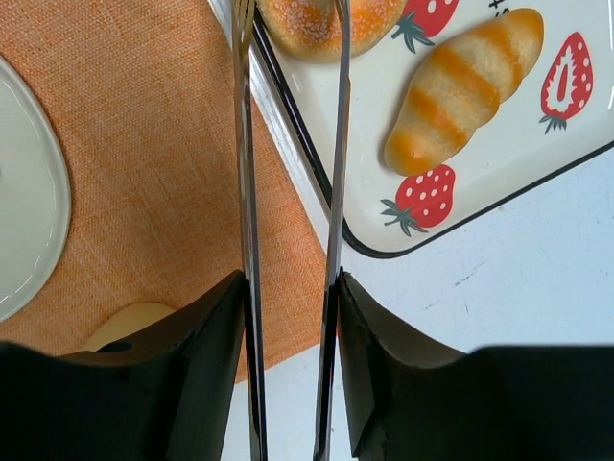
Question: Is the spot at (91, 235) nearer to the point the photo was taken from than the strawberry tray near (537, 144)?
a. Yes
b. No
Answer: a.

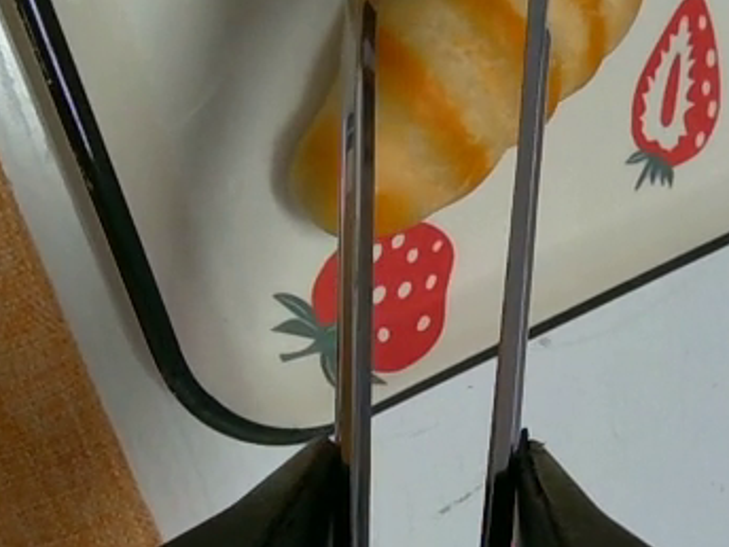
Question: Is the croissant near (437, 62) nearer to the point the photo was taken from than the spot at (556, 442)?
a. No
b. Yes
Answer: b.

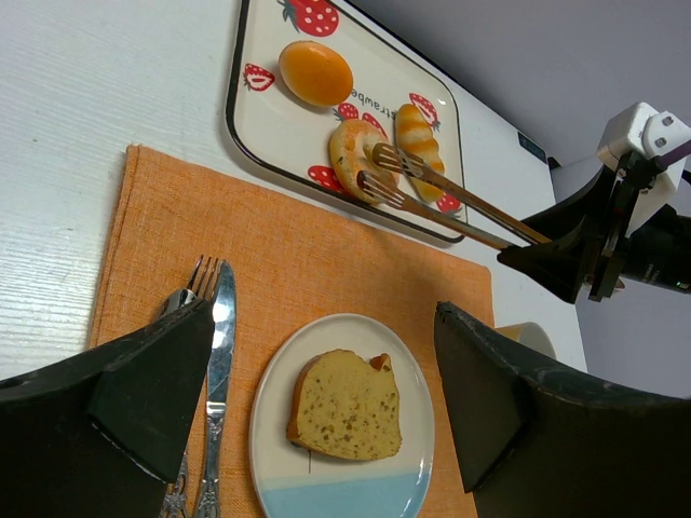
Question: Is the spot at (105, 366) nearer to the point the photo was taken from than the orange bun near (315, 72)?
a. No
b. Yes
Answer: b.

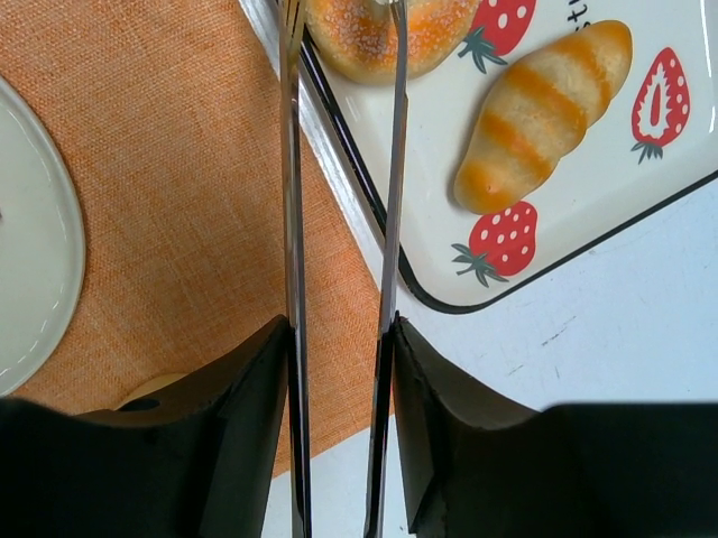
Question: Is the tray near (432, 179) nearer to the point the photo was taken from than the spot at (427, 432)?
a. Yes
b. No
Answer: b.

